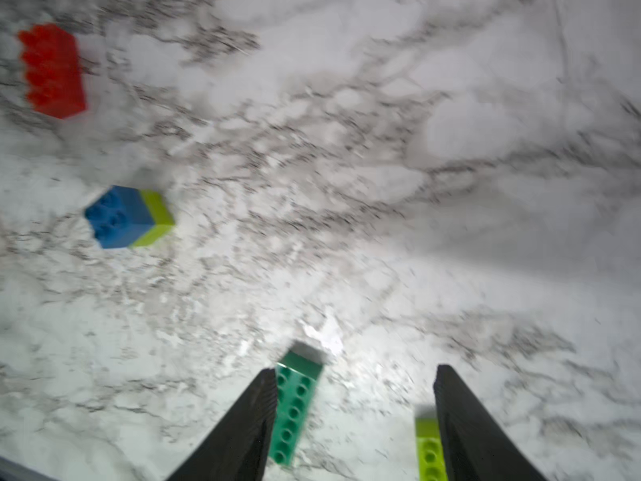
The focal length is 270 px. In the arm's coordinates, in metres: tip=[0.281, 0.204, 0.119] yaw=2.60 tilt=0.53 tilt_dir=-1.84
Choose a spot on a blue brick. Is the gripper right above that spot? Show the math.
Blue brick: pixel (119, 216)
Spot straight below the gripper: (377, 312)
Offset right in the image ~ -0.181 m
Offset up in the image ~ 0.065 m
Image right, in the arm's axes = (cos(yaw), sin(yaw)) = (cos(2.60), sin(2.60)) = (-0.857, 0.516)
Image up, in the arm's axes = (-sin(yaw), cos(yaw)) = (-0.516, -0.857)
Move = offset right * image right + offset up * image up = -0.181 * (-0.857, 0.516) + 0.065 * (-0.516, -0.857) = (0.122, -0.149) m
Goal = tip + move = (0.281, 0.204) + (0.122, -0.149) = (0.403, 0.055) m
Distance to move = sqrt(0.122**2 + (-0.149)**2) = 0.193 m
Lined up (within 0.02 m)? 0.193 >= 0.02, so no
